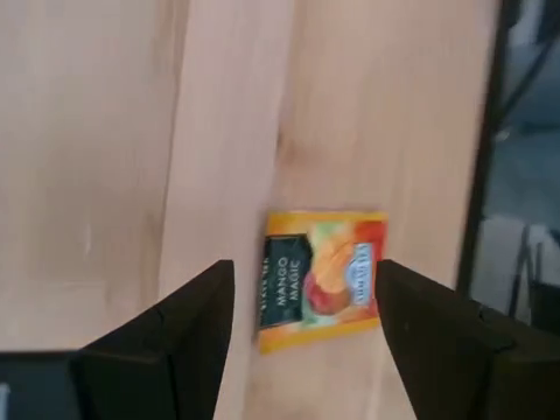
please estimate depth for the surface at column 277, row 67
Roughly 6.5 inches.

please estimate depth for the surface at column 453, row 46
Roughly 8.8 inches.

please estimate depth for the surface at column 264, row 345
Roughly 6.9 inches.

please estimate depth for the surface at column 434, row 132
Roughly 8.8 inches.

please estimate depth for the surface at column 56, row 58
Roughly 4.8 inches.

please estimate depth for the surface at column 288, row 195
Roughly 6.9 inches.

